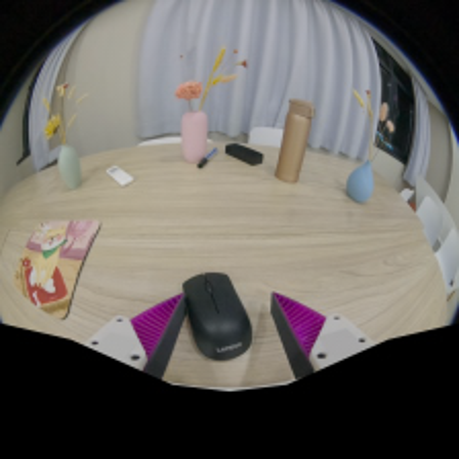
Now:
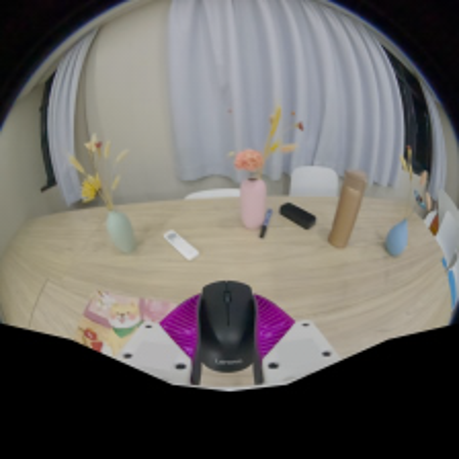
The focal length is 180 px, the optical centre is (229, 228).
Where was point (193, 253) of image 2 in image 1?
[128, 179]
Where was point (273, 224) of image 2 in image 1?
[216, 159]
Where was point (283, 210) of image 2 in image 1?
[229, 149]
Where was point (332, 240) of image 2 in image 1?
[280, 174]
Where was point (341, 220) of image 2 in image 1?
[287, 148]
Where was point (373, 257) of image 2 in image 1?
[331, 197]
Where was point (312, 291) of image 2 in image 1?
[249, 213]
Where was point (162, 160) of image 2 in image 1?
[124, 119]
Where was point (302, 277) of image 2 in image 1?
[238, 199]
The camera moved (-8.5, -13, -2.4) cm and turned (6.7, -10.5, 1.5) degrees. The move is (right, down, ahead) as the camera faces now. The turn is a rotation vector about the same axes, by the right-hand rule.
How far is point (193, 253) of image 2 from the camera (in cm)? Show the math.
In image 1: (128, 179)
Lens distortion: too large to triangulate
Depth by eye ~ 45.0 cm
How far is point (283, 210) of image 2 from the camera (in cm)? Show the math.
In image 1: (229, 149)
Lens distortion: too large to triangulate
Depth by eye ~ 56.6 cm
